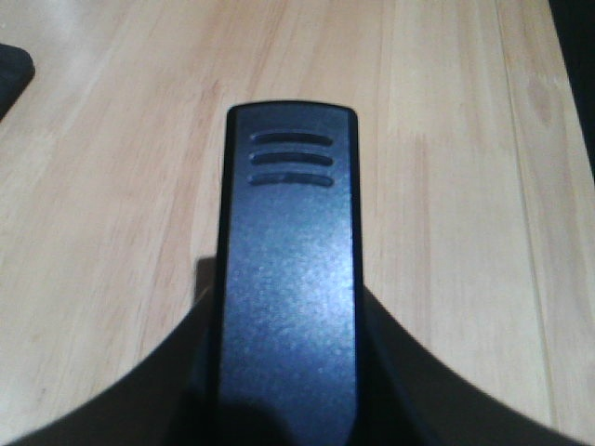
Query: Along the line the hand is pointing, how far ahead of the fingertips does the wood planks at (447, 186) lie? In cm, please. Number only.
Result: 10.8
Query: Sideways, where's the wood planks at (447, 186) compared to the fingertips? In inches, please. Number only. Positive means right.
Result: +3.1
